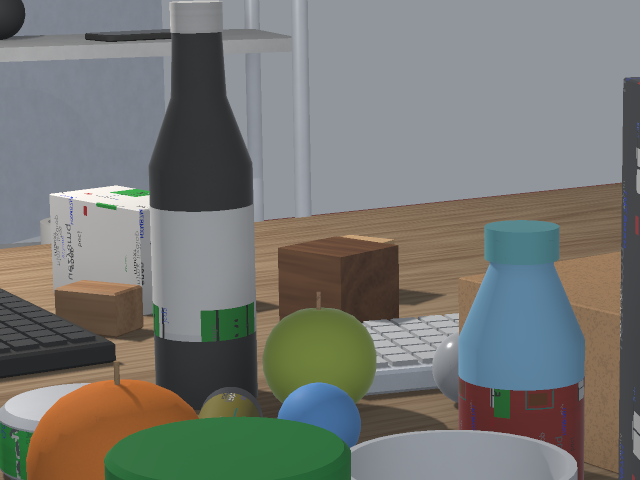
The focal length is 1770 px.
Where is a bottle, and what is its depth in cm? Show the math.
Pixel: (523, 343)
Endpoints: (521, 220), (521, 435)
Apparent span = 435 − 220 = 215 px
True span ≈ 8.6 cm
Distance from the camera = focal length × true span ÷ apparent span = 1770 × 8.6 ÷ 215 = 70.8 cm
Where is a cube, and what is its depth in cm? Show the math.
Pixel: (340, 277)
Endpoints: (278, 279), (398, 279)
Apparent span = 398 − 278 = 120 px
True span ≈ 8.2 cm
Distance from the camera = focal length × true span ÷ apparent span = 1770 × 8.2 ÷ 120 = 120.9 cm
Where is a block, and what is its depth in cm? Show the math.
Pixel: (101, 306)
Endpoints: (55, 304), (142, 312)
Apparent span = √((142 − 55)² + (312 − 304)²) = 87 px
True span ≈ 6.0 cm
Distance from the camera = focal length × true span ÷ apparent span = 1770 × 6.0 ÷ 87 = 122.1 cm
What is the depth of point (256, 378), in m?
1.037
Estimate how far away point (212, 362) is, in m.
1.011
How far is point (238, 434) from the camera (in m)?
0.544
